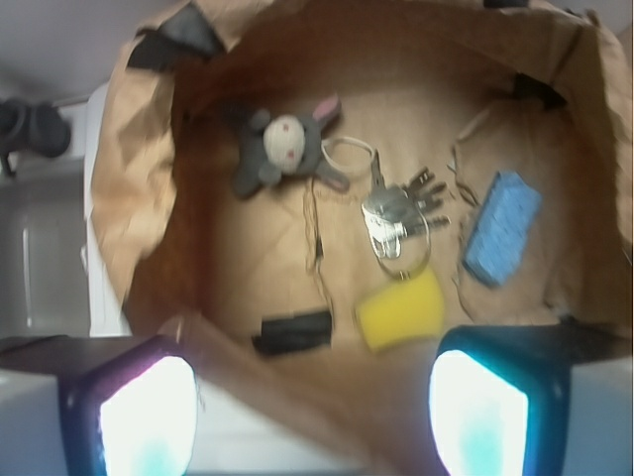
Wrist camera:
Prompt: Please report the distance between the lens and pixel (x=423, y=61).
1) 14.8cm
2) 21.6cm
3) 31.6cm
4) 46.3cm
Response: 2)

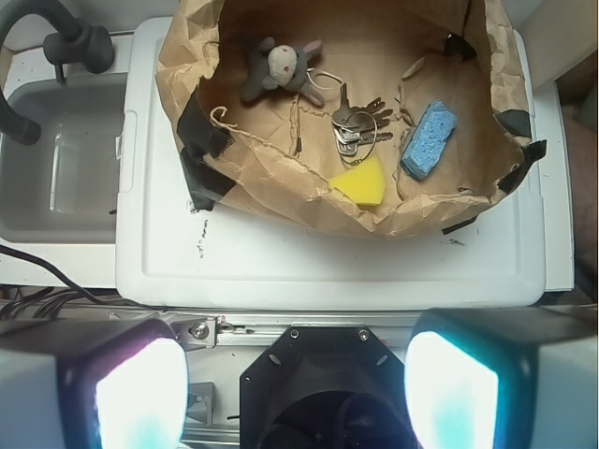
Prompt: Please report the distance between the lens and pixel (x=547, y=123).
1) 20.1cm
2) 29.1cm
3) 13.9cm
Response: 2)

